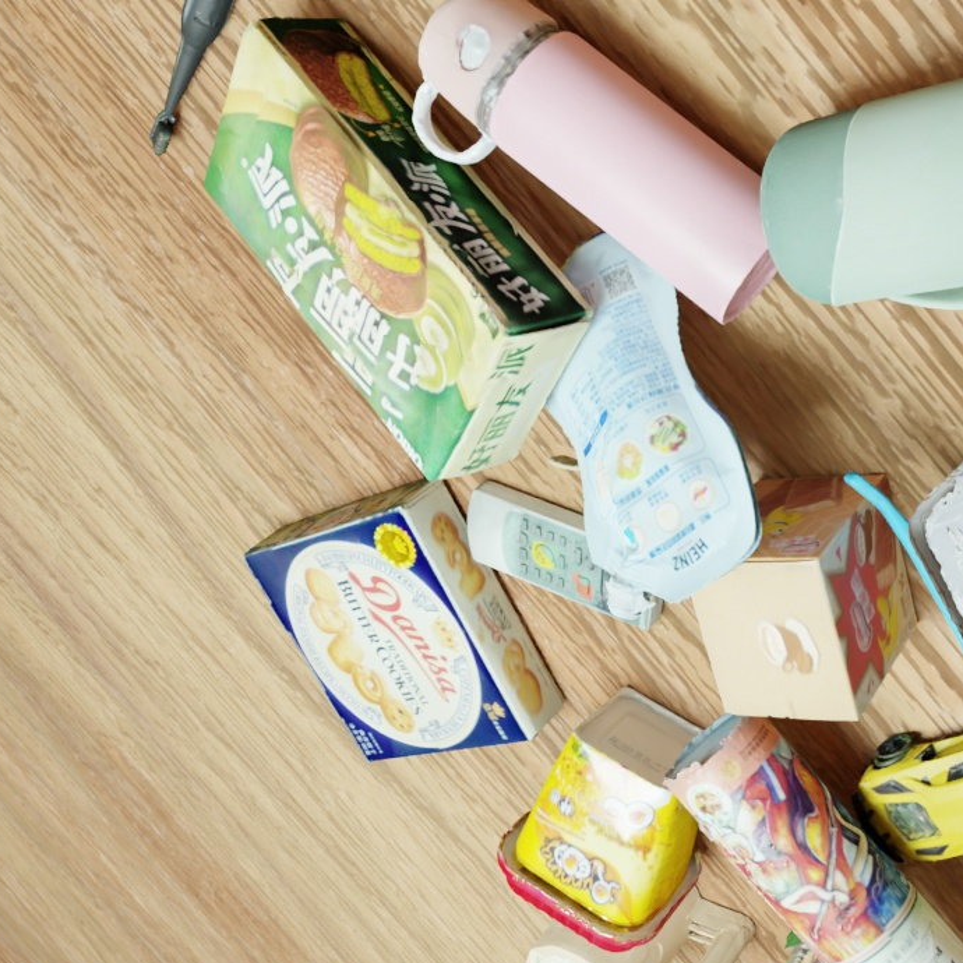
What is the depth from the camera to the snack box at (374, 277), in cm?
67.8
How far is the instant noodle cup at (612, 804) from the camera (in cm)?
81.1
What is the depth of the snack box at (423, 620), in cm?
88.1
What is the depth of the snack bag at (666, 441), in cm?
64.3
